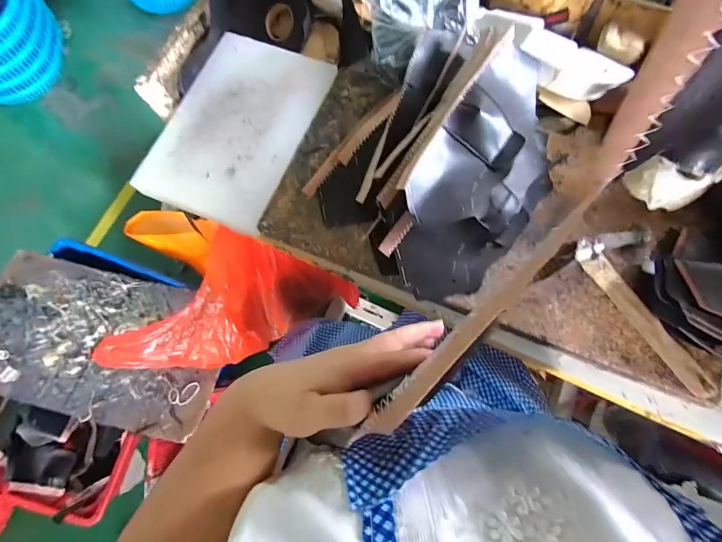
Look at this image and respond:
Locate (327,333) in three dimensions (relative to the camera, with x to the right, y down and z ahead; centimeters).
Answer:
(-6.3, 11.6, 64.2)

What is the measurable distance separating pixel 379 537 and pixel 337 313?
921 mm

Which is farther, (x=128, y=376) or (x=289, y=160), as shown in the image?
(x=128, y=376)

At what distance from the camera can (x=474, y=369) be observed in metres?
0.500

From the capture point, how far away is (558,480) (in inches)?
8.01

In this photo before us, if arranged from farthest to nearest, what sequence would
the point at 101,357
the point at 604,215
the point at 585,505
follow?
the point at 101,357 > the point at 604,215 > the point at 585,505

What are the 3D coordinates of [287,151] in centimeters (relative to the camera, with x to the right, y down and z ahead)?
(-10.7, -17.3, 50.1)

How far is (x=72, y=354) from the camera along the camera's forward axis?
720mm

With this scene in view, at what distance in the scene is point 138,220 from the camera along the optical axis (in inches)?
32.35

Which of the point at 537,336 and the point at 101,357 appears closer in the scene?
the point at 537,336

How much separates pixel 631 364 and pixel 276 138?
1.786 feet

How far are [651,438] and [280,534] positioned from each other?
78.1 centimetres

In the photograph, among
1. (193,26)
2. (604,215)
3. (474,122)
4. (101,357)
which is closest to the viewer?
(474,122)

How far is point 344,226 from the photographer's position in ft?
1.525

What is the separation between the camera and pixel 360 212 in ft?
1.518

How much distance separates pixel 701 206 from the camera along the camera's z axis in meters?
0.456

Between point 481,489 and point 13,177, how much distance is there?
1.900 metres

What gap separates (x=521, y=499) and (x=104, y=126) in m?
1.906

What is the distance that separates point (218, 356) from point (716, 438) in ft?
2.418

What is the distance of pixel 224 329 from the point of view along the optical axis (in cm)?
64.5

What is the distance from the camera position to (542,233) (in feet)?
1.504

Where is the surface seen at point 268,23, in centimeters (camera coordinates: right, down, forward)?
(-15.5, -41.2, 57.6)
